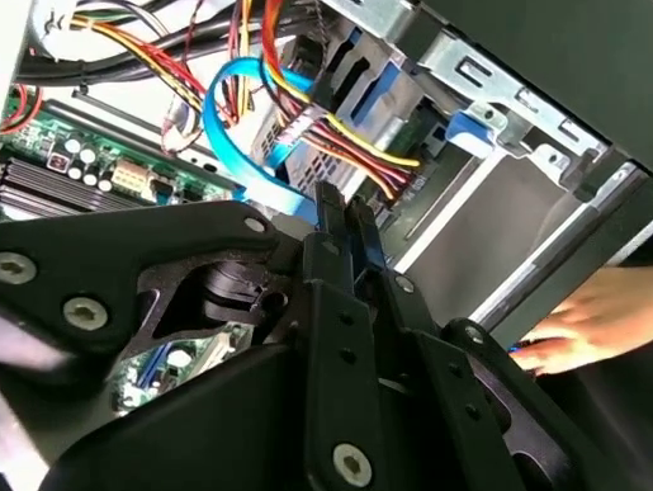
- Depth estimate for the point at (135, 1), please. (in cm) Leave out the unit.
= 27.2
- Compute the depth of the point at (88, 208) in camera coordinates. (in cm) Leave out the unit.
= 31.8
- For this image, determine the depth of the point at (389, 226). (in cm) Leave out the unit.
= 20.5
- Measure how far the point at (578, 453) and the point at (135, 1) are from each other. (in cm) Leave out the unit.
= 29.1
